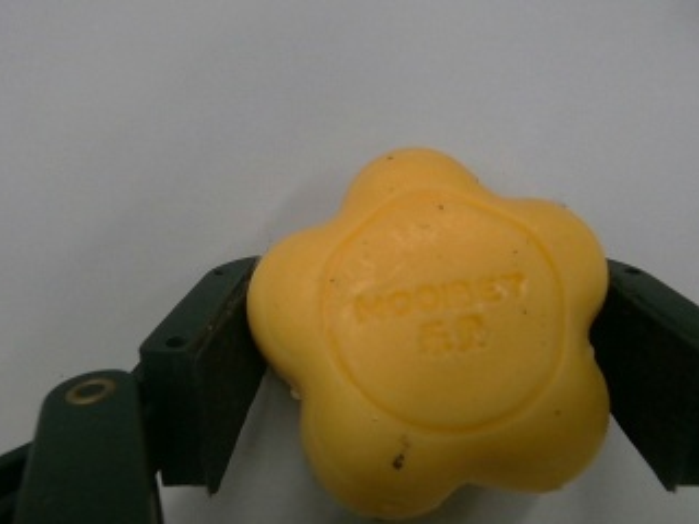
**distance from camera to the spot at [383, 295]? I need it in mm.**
Approx. 65 mm

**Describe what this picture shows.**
A dark gripper is holding a yellow, flower-shaped object that looks like a bar of soap, with raised lettering on it, over a plain pale surface.

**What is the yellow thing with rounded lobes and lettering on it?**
It looks like a bar of soap.

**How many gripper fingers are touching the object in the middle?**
Two gripper fingers are touching it.

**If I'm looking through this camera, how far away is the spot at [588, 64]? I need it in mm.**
Approx. 132 mm

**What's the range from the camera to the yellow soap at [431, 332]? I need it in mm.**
Approx. 63 mm

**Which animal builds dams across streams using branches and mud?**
A beaver.

